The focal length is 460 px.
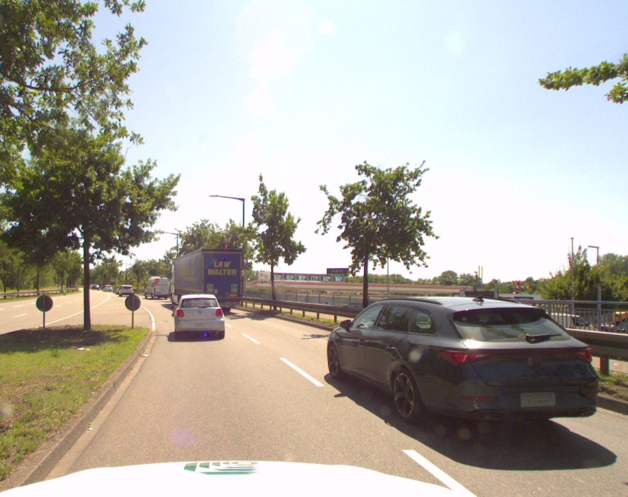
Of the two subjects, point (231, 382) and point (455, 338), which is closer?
point (455, 338)

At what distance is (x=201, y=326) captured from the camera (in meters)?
13.7

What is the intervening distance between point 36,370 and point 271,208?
74.0 ft

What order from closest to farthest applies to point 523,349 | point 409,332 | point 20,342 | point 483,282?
point 523,349 → point 409,332 → point 20,342 → point 483,282

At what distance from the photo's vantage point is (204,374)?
26.5 ft

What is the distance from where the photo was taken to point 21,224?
44.1ft

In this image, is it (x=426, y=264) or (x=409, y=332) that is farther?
(x=426, y=264)

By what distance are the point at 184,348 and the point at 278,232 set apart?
18340mm

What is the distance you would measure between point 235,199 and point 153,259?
4315cm

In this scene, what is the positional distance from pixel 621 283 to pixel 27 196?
133 ft

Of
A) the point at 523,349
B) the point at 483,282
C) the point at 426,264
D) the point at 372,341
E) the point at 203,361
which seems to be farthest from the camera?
the point at 483,282

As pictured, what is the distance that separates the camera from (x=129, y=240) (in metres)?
16.5

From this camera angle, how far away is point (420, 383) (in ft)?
17.1

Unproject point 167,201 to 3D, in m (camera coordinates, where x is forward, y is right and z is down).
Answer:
(15.29, -5.16, -1.64)

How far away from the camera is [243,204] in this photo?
3591 centimetres

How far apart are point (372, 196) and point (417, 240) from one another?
2.81 meters

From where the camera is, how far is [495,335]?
16.4 feet

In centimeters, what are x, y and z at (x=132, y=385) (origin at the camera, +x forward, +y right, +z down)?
(679, -293, 218)

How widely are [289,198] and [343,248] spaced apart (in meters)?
12.6

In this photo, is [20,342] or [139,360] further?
[20,342]

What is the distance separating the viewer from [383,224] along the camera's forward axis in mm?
17214

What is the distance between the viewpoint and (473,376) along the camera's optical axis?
184 inches

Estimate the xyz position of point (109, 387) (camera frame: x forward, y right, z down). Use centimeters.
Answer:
(607, -299, 199)
